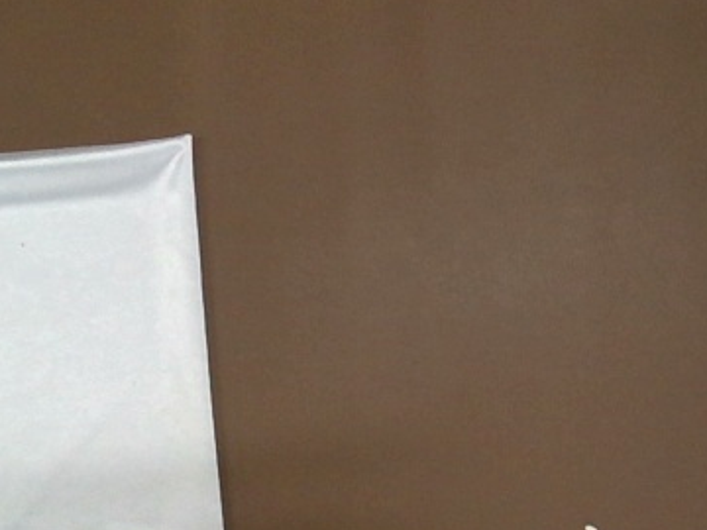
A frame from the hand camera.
- Depth estimate for the point at (651, 297), please. Report lengths in centimetres. No need to be exact.
- 62 cm.
- The point at (63, 413) — depth in centimetres? No need to be exact.
- 63 cm.
- How far does the point at (446, 426) lie from the point of view of this shot in centimetres? No need to be exact.
- 62 cm.
- what is distance of the point at (468, 22) to the camera
Report lengths in centimetres. No need to be exact.
- 65 cm.
- the depth at the point at (218, 150) in centimetres? No need to be exact.
- 65 cm.
